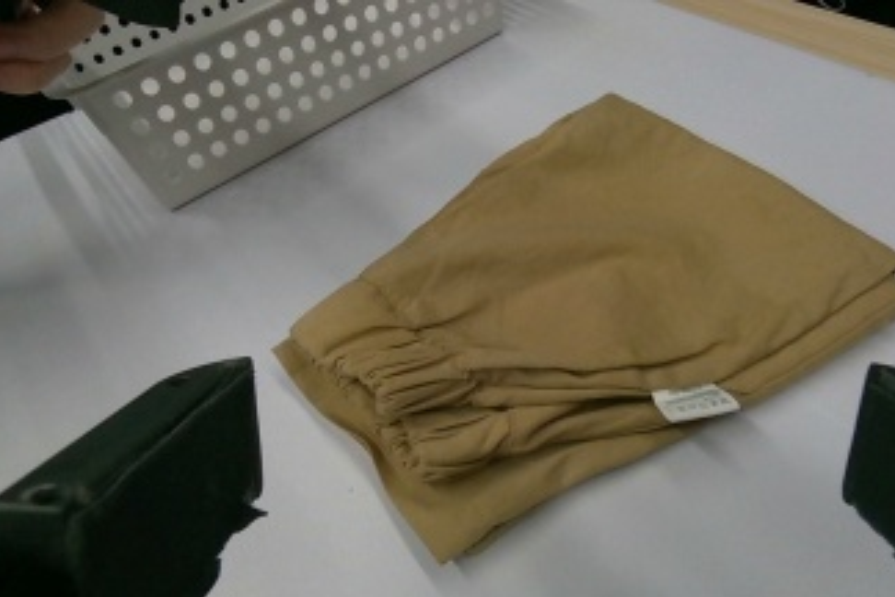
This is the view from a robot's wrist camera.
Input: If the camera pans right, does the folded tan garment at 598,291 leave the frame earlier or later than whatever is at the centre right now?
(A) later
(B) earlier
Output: A
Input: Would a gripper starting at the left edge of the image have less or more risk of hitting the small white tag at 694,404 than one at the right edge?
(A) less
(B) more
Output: A
